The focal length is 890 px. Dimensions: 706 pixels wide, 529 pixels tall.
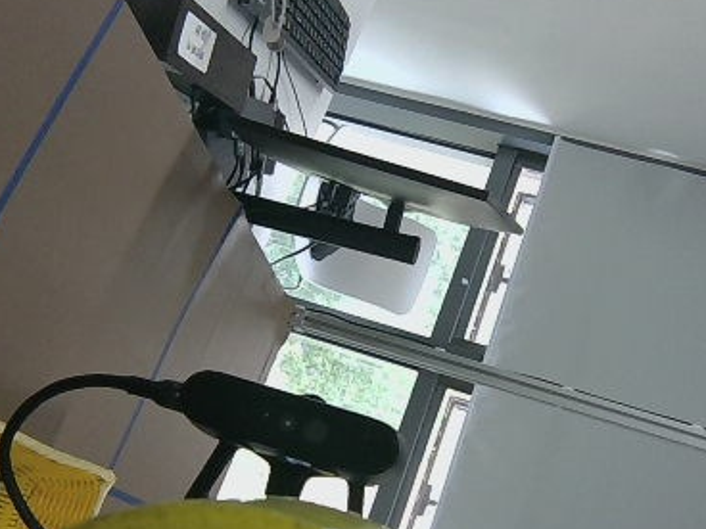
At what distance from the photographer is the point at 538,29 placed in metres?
2.664

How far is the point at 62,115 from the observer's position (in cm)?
80.9

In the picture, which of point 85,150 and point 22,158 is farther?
point 85,150

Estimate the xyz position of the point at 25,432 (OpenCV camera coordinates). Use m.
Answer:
(-0.320, 0.165, 0.885)

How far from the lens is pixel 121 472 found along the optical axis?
3.636 ft

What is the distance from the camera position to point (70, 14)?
781 millimetres

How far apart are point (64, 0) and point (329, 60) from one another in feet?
2.833

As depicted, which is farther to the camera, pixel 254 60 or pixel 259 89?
pixel 259 89

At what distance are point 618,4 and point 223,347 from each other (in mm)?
1676

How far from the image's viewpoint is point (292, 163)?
118.9 cm

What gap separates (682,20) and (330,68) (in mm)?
1246

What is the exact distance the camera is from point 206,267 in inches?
46.05

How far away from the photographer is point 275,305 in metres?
1.459

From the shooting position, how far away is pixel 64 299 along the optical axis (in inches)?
35.02

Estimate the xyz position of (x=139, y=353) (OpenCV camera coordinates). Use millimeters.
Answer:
(-252, 106, 1065)

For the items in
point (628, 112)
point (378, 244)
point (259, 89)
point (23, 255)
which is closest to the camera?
point (23, 255)

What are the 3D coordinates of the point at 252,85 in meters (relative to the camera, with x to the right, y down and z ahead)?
(-0.144, -0.259, 1.315)

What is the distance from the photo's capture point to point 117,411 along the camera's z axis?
1.055 metres

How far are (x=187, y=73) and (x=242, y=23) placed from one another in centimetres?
26.1

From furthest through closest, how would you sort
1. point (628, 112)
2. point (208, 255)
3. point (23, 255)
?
point (628, 112) → point (208, 255) → point (23, 255)

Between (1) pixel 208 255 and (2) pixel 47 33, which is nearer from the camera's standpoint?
(2) pixel 47 33

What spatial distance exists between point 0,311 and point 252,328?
0.605 metres

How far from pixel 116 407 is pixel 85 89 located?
15.46 inches
